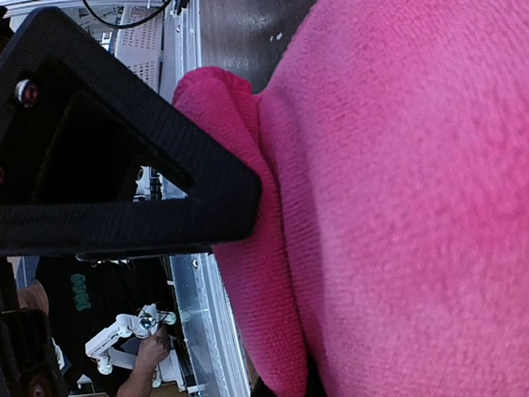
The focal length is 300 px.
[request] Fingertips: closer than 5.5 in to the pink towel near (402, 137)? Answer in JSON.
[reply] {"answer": true}
